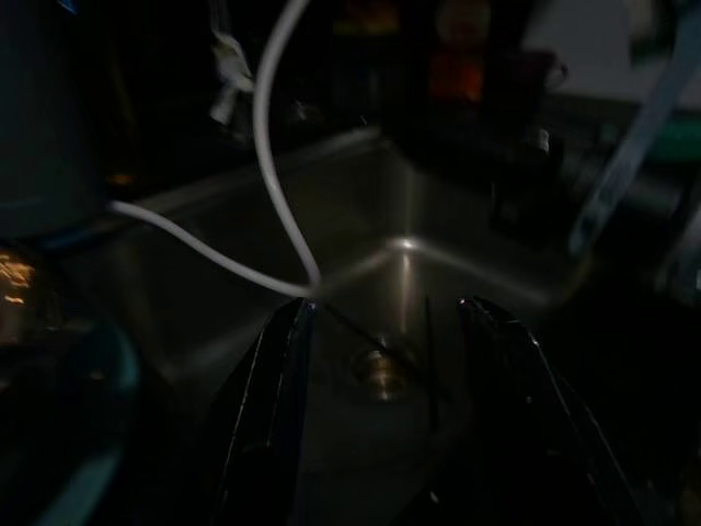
If you stretched a string from pixel (363, 399) straight to the drain at (379, 373), how long would it be? (Unit: millimetres) Answer in JSON. Answer: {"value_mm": 46}
The drain at (379, 373) — depth? (Unit: millimetres) Answer in JSON. Answer: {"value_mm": 559}
depth from camera for pixel (363, 399)
(Unit: millimetres) Answer in JSON. Answer: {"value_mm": 525}
Say the depth of pixel (133, 254). (Unit: millimetres) Answer in JSON. Answer: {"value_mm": 433}
Tell me the distance from the viewpoint to pixel (121, 387). (Unit: millimetres) Answer in JSON. Answer: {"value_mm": 193}
